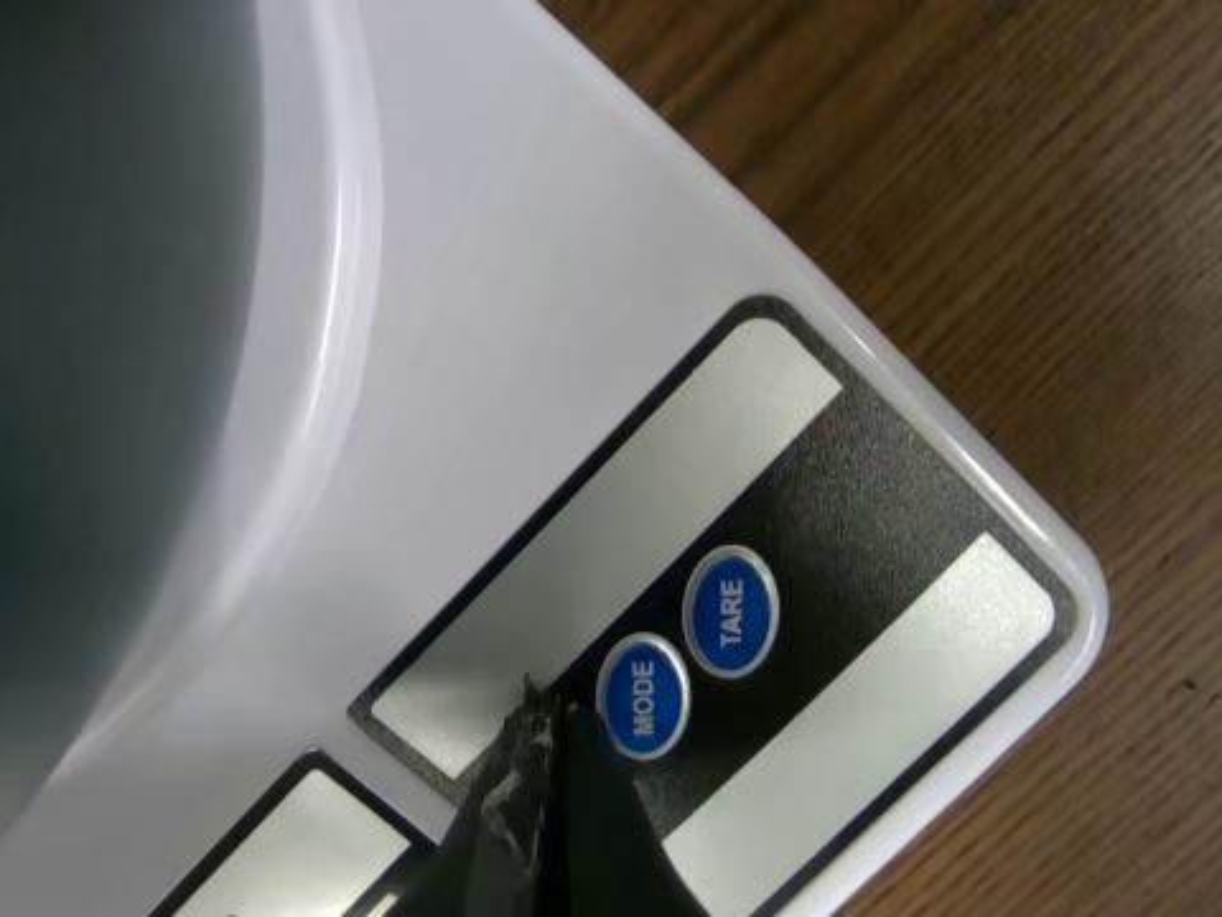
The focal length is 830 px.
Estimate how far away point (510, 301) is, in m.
0.092
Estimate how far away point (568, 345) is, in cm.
9.2
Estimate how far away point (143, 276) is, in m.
0.095
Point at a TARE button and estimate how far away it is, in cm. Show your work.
Position in the image: (731, 597)
Edges: (730, 546), (730, 676)
Apparent size = 676 - 546 = 130 px
Actual size ≈ 1.5 cm
Depth = focal length * actual size / apparent size = 830 * 1.5 / 130 = 9.6 cm
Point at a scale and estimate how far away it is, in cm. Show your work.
Position in the image: (596, 472)
Edges: (215, 450), (1030, 725)
Apparent size = sqrt((1030 - 215)^2 + (725 - 450)^2) = 860 px
Actual size ≈ 10.1 cm
Depth = focal length * actual size / apparent size = 830 * 10.1 / 860 = 9.7 cm
